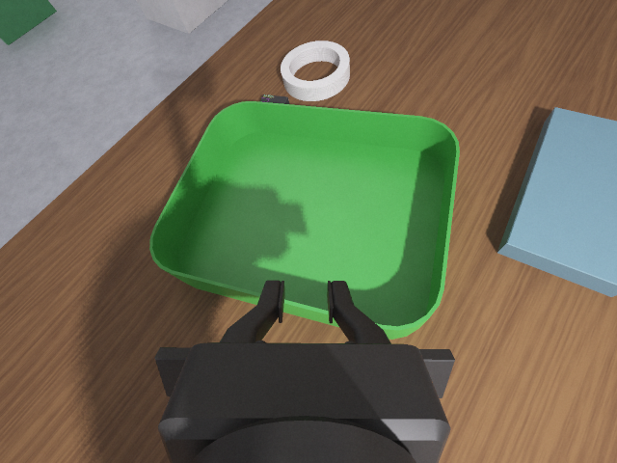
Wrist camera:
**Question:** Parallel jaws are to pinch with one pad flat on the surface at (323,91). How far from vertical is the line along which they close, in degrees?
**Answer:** Around 89 deg

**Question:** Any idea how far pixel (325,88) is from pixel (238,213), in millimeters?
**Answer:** Around 219 mm

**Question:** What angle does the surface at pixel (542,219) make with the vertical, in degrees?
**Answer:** Around 90 deg

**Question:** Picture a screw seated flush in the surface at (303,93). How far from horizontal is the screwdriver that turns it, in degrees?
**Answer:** Around 0 deg

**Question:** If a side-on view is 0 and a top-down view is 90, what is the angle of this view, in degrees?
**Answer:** Around 62 deg

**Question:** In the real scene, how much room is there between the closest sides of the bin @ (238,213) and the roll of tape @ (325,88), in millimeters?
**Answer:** Around 67 mm

